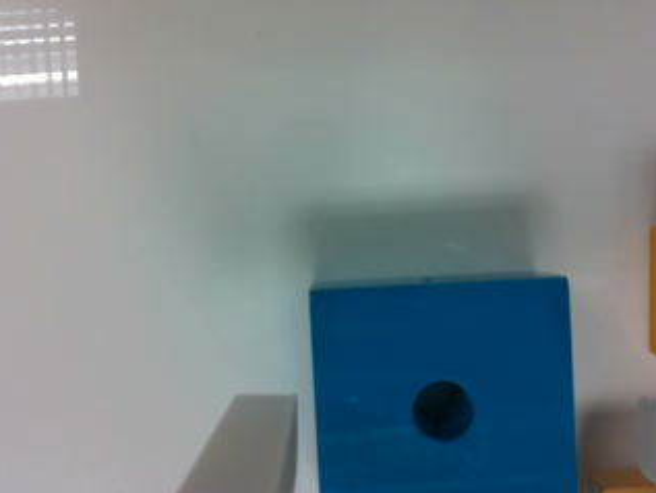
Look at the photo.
Need the closer of the point at column 574, row 119 and the point at column 433, row 477 to the camera.
Answer: The point at column 433, row 477
How far away does the point at column 187, row 48 sit from the point where this was shot in centimeters?
Answer: About 19.7cm
Depth estimate for the point at column 187, row 413, please. In centimeters, please.
Answer: About 20.2cm
Quick one: depth of the point at column 338, row 123 in centimeters?
Answer: About 19.8cm
Depth reading at the point at column 21, row 363 in centimeters?
Answer: About 20.2cm
